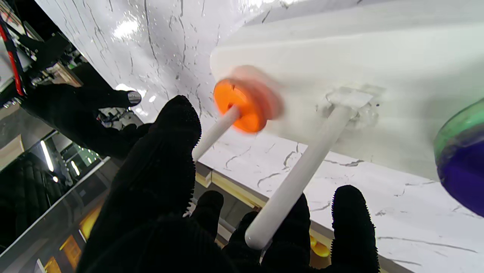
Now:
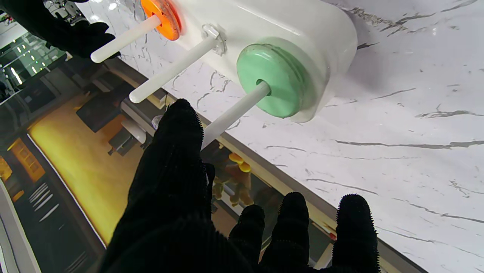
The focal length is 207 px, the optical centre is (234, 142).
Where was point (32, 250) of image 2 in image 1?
out of view
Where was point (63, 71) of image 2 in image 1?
[114, 162]
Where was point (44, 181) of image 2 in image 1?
out of view
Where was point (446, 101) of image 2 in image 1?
out of view
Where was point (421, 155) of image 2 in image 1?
out of view
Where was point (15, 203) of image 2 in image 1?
out of view
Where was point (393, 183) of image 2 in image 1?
out of view
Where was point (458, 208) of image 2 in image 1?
out of view
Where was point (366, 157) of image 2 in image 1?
out of view
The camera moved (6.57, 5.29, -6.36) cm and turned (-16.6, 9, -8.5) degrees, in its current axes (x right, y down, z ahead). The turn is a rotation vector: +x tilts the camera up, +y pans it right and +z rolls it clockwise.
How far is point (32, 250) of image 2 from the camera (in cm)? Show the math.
Same point in image 1: out of view, so can't triangulate
Depth ≈ 70.1 cm
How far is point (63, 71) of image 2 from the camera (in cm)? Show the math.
Same point in image 1: (114, 162)
Lens distortion: small
Without the rotation = (114, 162) rotated by (16.6, -9, 8.5) degrees = (64, 77)
Disparity in y = 77 - 71 = 6 px, too small to triangulate
Depth ≈ 110.4 cm
